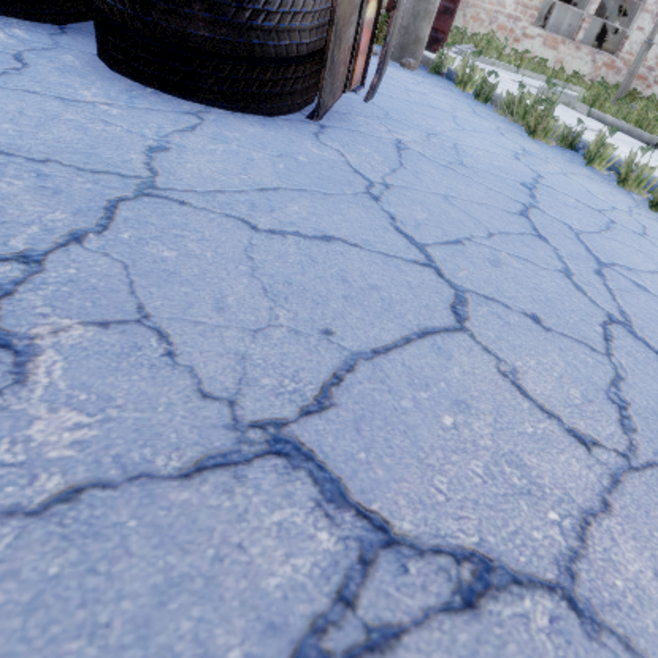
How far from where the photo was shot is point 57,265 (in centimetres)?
125

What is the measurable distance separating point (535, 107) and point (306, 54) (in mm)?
2961

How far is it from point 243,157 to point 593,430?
170 centimetres

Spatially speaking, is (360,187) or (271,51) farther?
(271,51)

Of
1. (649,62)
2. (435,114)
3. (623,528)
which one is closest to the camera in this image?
(623,528)

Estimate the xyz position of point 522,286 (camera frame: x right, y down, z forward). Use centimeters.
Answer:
(73, -16, 186)

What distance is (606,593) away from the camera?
886mm

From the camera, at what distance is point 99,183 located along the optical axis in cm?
164

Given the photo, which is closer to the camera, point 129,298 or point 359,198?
point 129,298

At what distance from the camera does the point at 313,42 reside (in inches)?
106

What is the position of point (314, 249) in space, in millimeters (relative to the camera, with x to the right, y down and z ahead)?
(-42, -263, 1661)

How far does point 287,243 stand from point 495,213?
133cm

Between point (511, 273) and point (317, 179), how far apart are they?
0.91m

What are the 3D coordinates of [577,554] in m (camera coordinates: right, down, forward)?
(0.47, 0.42, 0.94)

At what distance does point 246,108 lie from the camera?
2705 millimetres

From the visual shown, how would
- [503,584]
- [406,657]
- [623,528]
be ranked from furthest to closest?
[623,528] > [503,584] > [406,657]

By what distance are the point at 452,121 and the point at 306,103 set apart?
6.02ft

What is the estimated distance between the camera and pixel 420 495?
962 mm

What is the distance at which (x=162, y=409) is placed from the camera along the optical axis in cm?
98

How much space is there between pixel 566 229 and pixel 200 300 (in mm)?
2120

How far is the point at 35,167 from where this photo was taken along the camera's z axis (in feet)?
5.31

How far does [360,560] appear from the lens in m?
0.83
